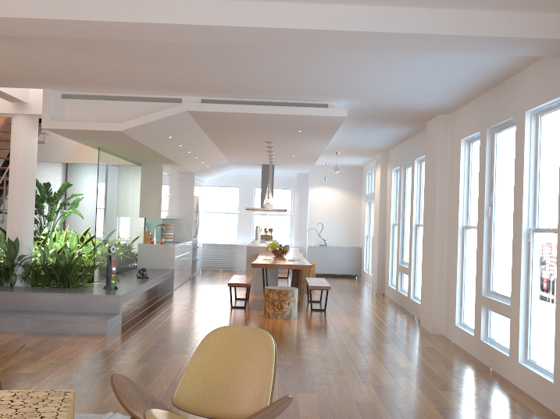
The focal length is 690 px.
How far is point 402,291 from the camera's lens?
453 inches

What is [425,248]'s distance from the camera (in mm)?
9046

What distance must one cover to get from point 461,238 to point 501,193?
134 centimetres

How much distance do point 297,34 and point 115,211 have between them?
6.65 meters

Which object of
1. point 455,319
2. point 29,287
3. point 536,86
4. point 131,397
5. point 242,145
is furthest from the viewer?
point 242,145

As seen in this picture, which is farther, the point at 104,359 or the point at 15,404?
the point at 104,359

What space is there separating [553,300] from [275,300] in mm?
4564

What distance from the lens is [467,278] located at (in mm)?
7738

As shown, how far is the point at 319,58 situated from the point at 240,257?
12.2m

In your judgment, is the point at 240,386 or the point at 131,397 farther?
the point at 240,386

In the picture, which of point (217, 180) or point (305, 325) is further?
point (217, 180)

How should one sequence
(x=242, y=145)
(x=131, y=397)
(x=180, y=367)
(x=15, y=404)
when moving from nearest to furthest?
(x=15, y=404) < (x=131, y=397) < (x=180, y=367) < (x=242, y=145)

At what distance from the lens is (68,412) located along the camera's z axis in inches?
114

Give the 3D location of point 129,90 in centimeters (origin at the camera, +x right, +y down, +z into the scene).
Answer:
(-167, -132, 768)

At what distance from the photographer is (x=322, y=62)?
593cm

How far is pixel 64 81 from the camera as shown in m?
7.27

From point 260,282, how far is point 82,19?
28.3ft

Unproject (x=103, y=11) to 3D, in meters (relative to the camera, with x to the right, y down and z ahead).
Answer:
(-1.18, -1.33, 4.63)

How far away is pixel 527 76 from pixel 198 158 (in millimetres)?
7477

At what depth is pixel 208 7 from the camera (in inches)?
183

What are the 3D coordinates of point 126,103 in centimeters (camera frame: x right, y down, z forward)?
(-174, -121, 790)

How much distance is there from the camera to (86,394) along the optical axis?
16.8ft

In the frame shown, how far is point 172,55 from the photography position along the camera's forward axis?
5.89 m
